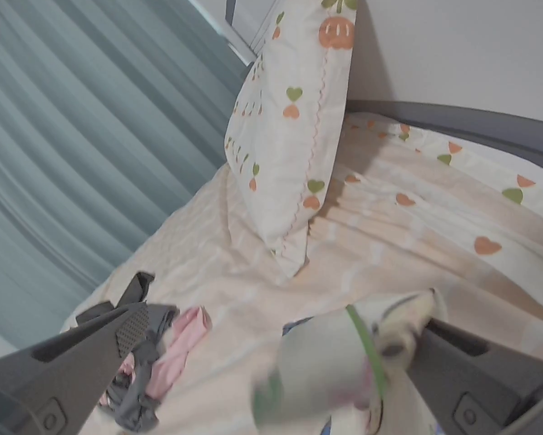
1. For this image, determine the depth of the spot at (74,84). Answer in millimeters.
861 mm
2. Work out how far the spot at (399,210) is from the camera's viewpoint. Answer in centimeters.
24.8 cm
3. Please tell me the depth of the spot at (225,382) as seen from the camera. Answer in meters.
0.247 m
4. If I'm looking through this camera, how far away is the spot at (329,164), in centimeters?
30.5 cm
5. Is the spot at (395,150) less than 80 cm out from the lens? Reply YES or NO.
YES
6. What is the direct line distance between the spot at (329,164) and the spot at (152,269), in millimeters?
639 mm
